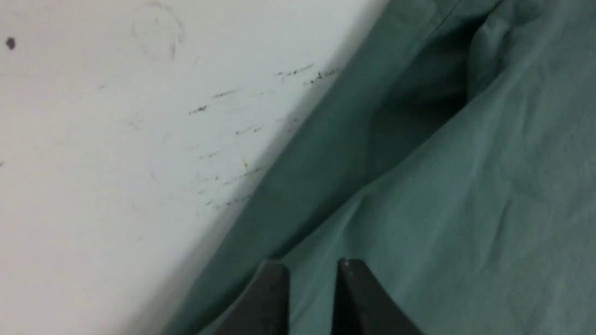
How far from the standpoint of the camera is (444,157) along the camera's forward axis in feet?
0.75

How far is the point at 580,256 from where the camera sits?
0.886ft

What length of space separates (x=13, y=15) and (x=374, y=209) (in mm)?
161

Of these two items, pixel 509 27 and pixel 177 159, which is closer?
pixel 177 159

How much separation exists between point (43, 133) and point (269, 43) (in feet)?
0.32

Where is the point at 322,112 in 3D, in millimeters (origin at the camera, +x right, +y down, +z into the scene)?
(11, -25, 221)

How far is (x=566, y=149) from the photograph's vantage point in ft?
0.86

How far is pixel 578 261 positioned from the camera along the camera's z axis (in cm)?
27.0

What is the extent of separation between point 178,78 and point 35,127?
57 mm

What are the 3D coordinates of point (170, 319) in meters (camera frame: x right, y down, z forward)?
(-0.054, 0.065, 0.210)

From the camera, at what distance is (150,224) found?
205 millimetres

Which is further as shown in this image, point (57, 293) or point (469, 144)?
point (469, 144)

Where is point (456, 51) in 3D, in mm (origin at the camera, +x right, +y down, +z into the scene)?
(75, -55, 235)

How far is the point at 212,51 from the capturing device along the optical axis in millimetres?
208

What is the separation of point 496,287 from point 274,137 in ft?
0.44

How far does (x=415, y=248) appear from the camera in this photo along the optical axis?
23.3cm

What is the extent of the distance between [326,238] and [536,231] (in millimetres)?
122

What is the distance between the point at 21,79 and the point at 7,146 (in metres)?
0.03

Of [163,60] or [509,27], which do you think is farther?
[509,27]

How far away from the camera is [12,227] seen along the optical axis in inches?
7.46

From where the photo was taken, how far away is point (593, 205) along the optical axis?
0.889ft
